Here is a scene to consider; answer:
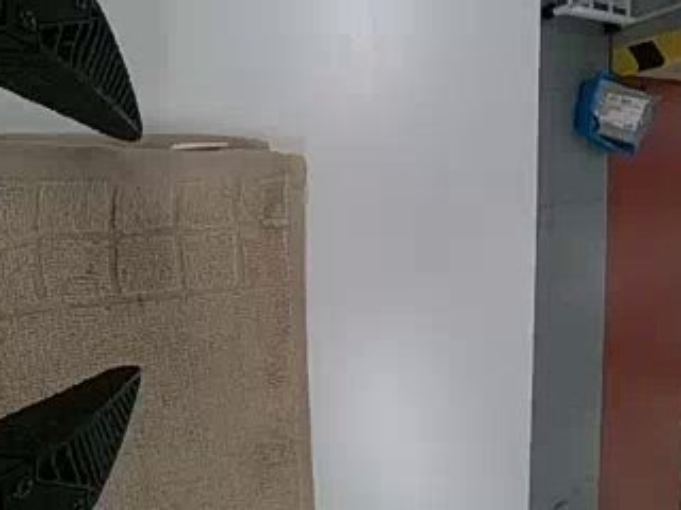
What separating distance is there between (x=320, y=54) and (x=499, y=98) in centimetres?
14.9

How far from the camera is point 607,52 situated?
179.0cm

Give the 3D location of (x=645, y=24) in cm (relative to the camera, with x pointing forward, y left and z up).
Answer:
(167.9, -109.3, 82.9)

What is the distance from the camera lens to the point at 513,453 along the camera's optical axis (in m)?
0.393

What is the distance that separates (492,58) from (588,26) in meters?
1.734

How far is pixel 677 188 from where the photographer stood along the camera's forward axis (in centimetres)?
221.3

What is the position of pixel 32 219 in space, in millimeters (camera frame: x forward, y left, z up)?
(197, 137, 16)

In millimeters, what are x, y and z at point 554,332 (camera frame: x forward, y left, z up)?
(1781, -811, -296)

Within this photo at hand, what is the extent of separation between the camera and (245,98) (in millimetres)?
248

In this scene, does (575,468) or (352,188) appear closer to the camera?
(352,188)

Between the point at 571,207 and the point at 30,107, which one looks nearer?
the point at 30,107

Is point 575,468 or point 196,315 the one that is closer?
point 196,315

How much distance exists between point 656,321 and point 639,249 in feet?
1.372

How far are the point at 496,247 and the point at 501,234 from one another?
10 millimetres

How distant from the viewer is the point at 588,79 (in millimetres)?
1735

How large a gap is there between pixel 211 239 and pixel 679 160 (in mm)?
2606

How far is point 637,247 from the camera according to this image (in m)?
2.065

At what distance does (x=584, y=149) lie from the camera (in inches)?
69.67

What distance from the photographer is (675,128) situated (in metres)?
2.146

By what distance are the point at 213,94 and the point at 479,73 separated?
0.642 feet

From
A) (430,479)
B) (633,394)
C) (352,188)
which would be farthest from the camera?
(633,394)

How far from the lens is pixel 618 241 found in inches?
77.64

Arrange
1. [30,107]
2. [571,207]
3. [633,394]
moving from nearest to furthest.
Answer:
[30,107] < [571,207] < [633,394]
